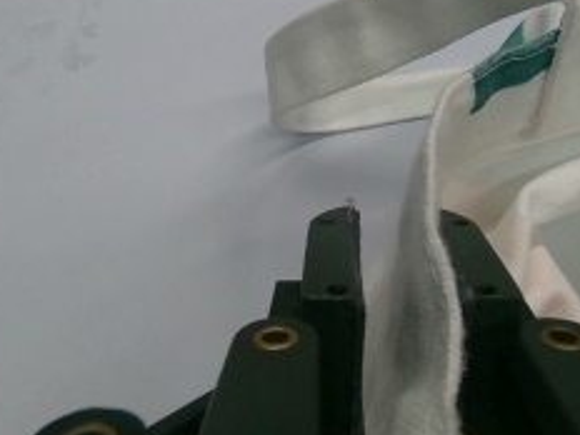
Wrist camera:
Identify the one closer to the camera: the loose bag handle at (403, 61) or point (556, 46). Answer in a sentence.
That would be point (556, 46).
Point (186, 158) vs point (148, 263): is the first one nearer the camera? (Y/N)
N.
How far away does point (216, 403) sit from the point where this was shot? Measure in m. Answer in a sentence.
The depth is 0.06 m.
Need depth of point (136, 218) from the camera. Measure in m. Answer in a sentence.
Its depth is about 0.18 m.
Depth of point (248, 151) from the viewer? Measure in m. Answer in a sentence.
It's 0.20 m away.
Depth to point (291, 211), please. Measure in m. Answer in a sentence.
I'd estimate 0.18 m.
